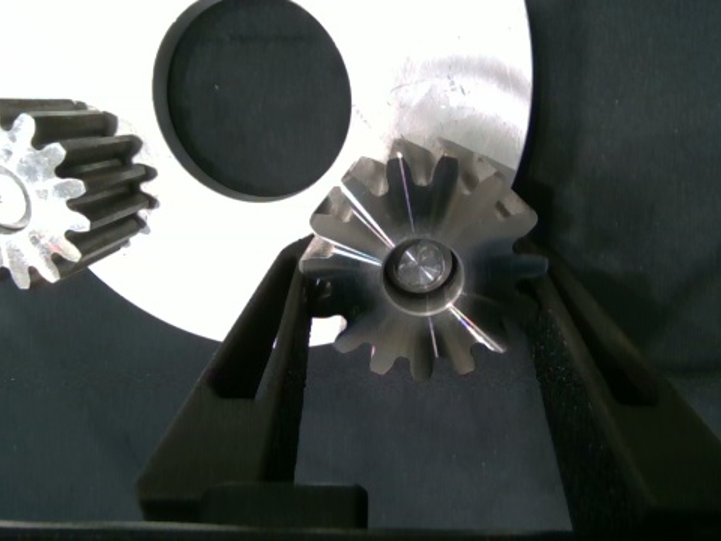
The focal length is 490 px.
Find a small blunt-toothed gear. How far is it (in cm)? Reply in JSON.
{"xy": [33, 194], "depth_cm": 10.4}
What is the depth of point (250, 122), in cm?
12.8
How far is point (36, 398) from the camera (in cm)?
16.5
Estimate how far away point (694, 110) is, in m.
0.123
